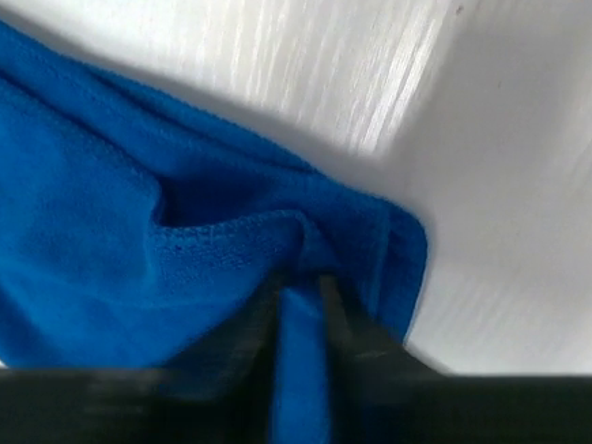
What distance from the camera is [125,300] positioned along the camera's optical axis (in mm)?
192

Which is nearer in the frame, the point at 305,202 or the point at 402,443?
the point at 402,443

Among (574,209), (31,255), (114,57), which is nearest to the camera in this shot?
(574,209)

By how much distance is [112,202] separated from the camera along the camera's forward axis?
0.599ft

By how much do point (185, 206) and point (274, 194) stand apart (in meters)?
0.034

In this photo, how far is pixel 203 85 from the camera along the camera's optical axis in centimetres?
16.5

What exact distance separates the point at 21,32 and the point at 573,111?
0.581 feet

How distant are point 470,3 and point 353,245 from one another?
2.71 inches

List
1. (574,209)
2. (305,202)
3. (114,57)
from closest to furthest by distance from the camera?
(574,209)
(305,202)
(114,57)

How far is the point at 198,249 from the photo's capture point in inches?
6.19

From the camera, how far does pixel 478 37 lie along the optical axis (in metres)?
0.126

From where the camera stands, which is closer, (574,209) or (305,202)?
(574,209)

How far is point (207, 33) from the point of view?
158mm

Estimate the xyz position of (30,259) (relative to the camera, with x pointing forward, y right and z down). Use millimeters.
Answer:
(205, -102, 14)

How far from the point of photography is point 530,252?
140mm

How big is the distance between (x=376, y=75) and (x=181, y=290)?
0.289 feet

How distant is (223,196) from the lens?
16.6 cm

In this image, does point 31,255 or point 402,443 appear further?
point 31,255

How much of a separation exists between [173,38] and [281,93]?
0.040 metres

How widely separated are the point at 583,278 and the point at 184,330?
13.1cm

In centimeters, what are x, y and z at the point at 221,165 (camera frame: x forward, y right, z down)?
(16.0, -2.2, -1.7)

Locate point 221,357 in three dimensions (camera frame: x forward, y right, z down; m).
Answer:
(0.085, -0.012, 0.021)

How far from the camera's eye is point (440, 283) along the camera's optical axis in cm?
15.5
